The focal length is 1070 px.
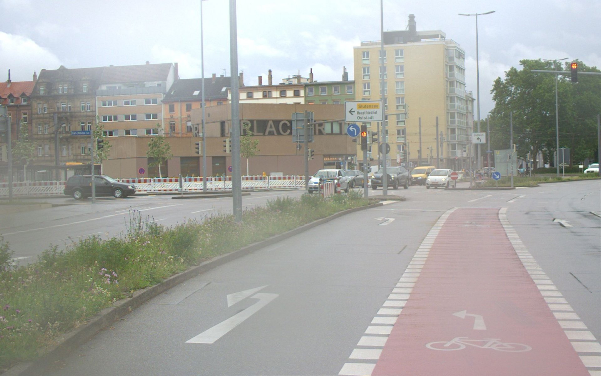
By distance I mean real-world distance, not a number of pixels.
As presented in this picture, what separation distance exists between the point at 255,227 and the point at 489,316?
11.8m

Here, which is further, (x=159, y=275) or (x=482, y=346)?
(x=159, y=275)

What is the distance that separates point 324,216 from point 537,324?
63.0ft

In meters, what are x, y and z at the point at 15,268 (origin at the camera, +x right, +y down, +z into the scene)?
(-3.29, 0.97, 12.44)

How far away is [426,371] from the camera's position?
822 centimetres

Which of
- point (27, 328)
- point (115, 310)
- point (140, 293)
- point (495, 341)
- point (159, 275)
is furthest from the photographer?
point (159, 275)

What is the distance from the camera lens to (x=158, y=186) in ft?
247

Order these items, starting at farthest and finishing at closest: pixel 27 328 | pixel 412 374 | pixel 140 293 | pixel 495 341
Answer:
1. pixel 140 293
2. pixel 495 341
3. pixel 27 328
4. pixel 412 374

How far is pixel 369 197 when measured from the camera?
40935mm

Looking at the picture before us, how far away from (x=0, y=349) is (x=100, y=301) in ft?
8.97

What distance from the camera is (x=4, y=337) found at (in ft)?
25.4

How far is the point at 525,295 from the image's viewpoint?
535 inches

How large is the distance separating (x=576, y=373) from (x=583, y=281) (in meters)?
7.18

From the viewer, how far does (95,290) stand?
11614mm

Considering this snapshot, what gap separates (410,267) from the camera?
1704 cm

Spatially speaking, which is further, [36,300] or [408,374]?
[36,300]

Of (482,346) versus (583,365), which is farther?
(482,346)

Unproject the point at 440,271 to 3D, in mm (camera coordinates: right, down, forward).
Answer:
(2175, 1332, 16413)

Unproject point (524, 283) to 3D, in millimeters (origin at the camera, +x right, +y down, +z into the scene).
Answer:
(3114, 1363, 14794)

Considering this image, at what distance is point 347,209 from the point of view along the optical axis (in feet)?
112

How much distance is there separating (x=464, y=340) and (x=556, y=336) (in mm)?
948

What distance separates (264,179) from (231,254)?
2346 inches

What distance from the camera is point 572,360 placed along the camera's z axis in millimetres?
8780
